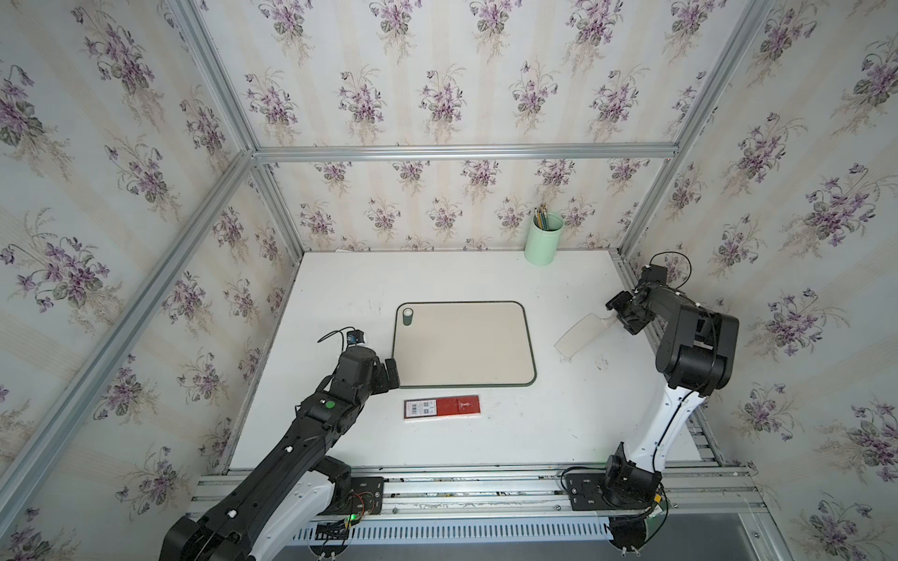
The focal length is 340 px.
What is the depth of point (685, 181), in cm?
98.1
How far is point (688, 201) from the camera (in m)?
0.972
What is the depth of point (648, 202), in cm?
110.7
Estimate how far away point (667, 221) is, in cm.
106.2
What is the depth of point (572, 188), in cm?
109.6
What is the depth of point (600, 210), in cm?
115.9
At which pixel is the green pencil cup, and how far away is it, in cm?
(541, 247), 114.4 cm
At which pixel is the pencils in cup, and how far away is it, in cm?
(540, 218), 111.0 cm
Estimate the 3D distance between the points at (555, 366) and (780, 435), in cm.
47.2
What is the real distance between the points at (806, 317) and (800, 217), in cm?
20.1
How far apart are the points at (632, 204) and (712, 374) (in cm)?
74.0
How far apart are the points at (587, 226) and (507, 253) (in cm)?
29.3
